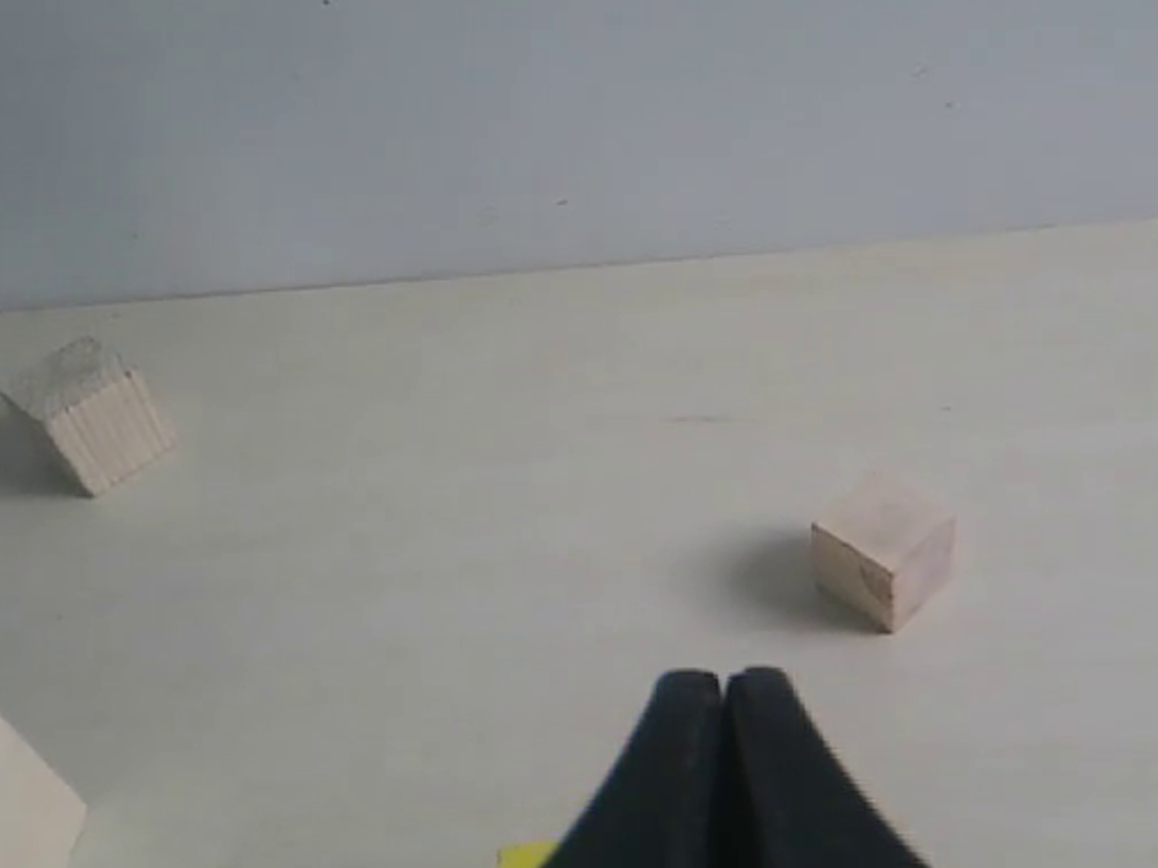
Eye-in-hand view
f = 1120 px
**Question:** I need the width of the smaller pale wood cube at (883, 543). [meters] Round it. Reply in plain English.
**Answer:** About 0.06 metres.

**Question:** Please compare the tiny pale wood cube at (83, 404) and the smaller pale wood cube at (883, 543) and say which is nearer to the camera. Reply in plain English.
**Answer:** The smaller pale wood cube is the nearer one.

